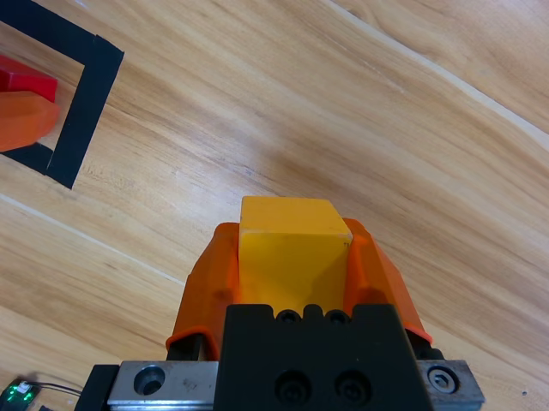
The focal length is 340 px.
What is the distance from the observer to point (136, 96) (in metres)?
0.22

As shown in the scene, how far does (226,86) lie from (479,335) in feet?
0.89

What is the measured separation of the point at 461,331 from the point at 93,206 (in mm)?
298

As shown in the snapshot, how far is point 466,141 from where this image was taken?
0.22 m

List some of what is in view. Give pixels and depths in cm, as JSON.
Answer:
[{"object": "yellow cube", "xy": [291, 252], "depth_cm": 12.2}]

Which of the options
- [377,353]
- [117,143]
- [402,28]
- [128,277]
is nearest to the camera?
[377,353]

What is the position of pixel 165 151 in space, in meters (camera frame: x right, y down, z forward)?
(-0.075, -0.042, 0.229)

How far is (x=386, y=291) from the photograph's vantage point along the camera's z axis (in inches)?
3.93

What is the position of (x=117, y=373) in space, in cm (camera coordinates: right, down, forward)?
(-3.7, 3.9, 8.0)

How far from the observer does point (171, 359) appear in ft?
0.28

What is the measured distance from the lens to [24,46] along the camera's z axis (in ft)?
0.69

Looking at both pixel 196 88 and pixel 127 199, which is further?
pixel 127 199

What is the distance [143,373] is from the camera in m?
0.08

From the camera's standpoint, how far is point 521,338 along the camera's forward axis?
0.877 feet

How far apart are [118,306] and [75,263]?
0.05 metres

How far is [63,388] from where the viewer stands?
0.947 feet

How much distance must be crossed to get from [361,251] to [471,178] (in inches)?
6.28

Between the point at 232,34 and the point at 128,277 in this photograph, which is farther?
the point at 128,277
